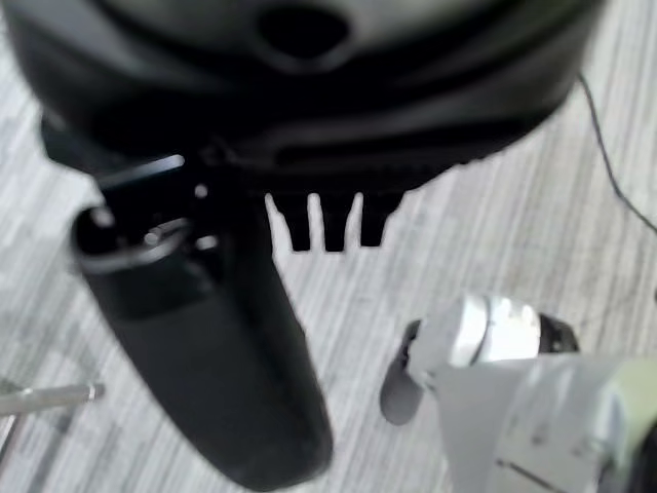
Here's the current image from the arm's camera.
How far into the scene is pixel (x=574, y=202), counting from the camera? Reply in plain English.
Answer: The depth is 644 mm.
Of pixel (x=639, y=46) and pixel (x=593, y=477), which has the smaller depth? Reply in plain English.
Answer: Going with pixel (x=593, y=477).
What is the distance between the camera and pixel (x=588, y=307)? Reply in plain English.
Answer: Roughly 602 mm.
